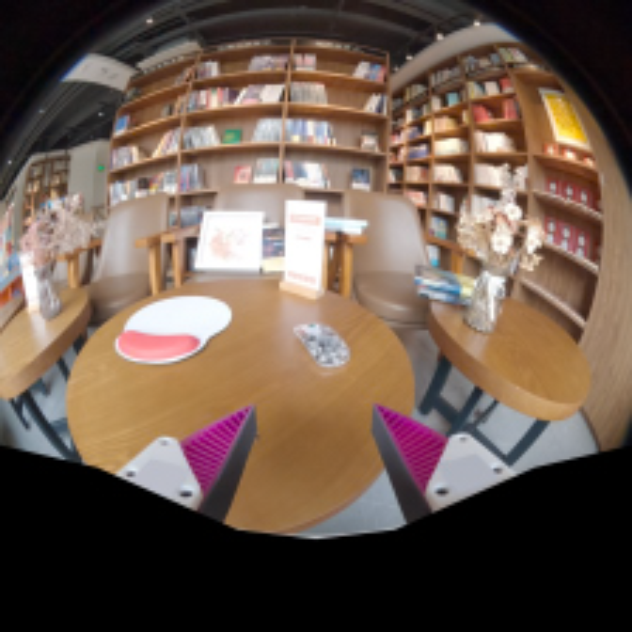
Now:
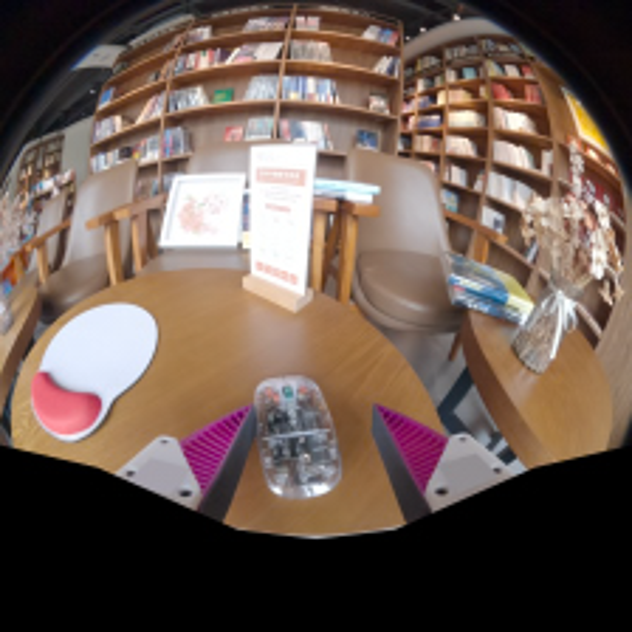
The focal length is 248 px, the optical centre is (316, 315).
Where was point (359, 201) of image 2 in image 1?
[353, 233]
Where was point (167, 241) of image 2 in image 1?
[201, 264]
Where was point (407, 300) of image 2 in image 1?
[391, 303]
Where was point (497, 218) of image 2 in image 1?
hidden
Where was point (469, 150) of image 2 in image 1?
[454, 177]
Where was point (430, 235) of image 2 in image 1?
[412, 257]
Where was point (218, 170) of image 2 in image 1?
[240, 208]
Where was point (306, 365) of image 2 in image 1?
[323, 320]
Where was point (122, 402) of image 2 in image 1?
[214, 338]
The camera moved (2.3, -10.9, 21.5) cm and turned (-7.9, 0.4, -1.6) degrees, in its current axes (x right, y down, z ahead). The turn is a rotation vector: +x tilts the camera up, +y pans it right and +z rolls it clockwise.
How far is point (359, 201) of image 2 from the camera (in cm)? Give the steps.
Match in image 1: (353, 233)
Lens distortion: too large to triangulate
Depth ≈ 58.4 cm
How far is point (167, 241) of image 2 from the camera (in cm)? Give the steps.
Match in image 1: (201, 264)
Lens distortion: too large to triangulate
Depth ≈ 73.7 cm
